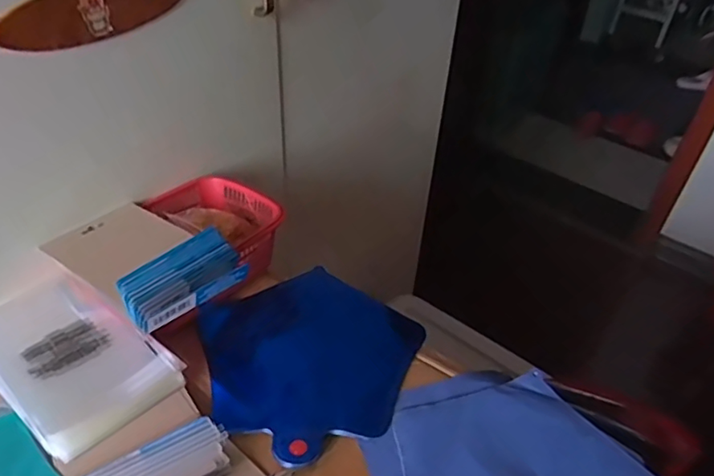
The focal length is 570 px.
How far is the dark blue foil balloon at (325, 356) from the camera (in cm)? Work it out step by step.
Opposite edges: (199, 336), (426, 336)
True span: about 23.4 cm
Span in the image = 426 - 199 = 227 px
Distance = focal length * true span / span in the image = 570 * 23.4 / 227 = 58.8 cm
